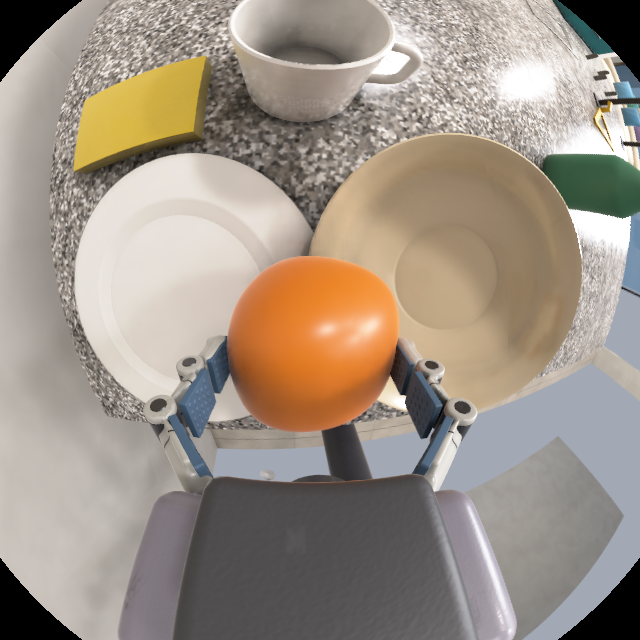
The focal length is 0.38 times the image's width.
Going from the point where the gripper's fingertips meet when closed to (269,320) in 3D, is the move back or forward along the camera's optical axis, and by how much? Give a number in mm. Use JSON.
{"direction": "back", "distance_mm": 35}

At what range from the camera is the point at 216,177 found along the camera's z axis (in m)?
0.17

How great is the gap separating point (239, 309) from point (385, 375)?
8.8cm

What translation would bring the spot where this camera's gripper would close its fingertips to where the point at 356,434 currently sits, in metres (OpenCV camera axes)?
(0.121, 0.339, 0.555)

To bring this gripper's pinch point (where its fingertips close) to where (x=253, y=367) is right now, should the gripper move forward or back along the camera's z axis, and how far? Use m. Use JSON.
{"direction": "back", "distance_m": 0.035}

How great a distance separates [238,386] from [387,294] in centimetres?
9.5

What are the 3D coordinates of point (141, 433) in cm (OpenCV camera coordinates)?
(-68.1, 43.3, 66.6)

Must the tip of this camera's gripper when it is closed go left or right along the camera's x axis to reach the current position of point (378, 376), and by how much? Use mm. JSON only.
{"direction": "right", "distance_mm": 36}

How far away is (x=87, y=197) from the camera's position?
0.15 metres

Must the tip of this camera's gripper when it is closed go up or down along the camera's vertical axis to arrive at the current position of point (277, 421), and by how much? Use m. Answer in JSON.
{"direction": "down", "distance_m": 0.033}

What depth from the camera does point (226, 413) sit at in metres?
0.26

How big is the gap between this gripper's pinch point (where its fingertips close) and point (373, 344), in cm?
4.3

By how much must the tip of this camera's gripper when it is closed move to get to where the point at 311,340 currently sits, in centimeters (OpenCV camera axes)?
(0.2, -1.4, -4.0)

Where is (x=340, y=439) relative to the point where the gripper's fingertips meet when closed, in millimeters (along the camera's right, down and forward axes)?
(67, 334, 516)

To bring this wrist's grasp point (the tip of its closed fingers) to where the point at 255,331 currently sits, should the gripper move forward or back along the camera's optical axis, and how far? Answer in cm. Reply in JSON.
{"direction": "back", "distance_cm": 3.4}

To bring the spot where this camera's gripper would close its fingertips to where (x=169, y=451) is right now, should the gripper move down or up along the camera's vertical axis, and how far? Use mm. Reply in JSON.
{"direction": "down", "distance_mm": 25}

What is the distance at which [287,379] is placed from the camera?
0.10 meters

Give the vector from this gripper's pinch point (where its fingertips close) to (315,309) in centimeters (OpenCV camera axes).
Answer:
(0.3, -2.7, -3.5)

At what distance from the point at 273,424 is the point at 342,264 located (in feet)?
0.33

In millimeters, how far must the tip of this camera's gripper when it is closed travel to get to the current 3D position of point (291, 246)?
109
